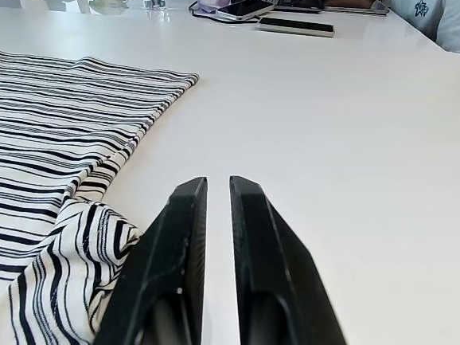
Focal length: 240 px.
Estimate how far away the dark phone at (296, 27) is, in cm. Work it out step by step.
Real size ≈ 15.7 cm
Edges: (258, 23), (334, 32)
Apparent size = √((334 - 258)² + (32 - 23)²) = 77 px
Depth = focal length × real size / apparent size = 240 × 15.7 / 77 = 48.9 cm
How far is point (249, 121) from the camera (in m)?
0.259
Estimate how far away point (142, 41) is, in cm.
44.0
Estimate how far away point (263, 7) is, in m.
0.634
